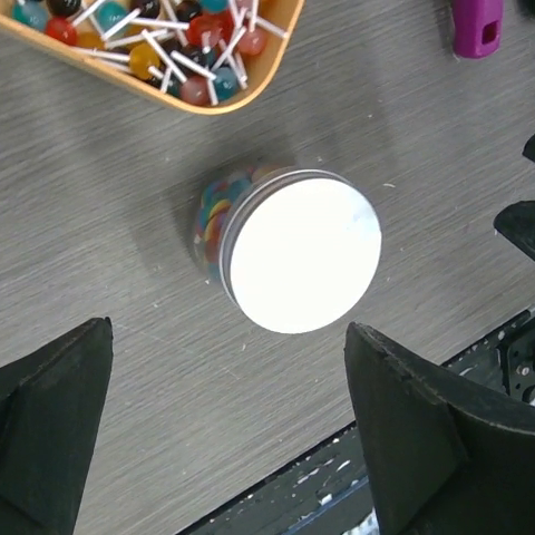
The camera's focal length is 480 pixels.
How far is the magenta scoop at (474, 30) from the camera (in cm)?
28.6
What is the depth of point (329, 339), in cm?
35.5
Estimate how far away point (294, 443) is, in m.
0.374
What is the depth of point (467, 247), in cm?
38.5
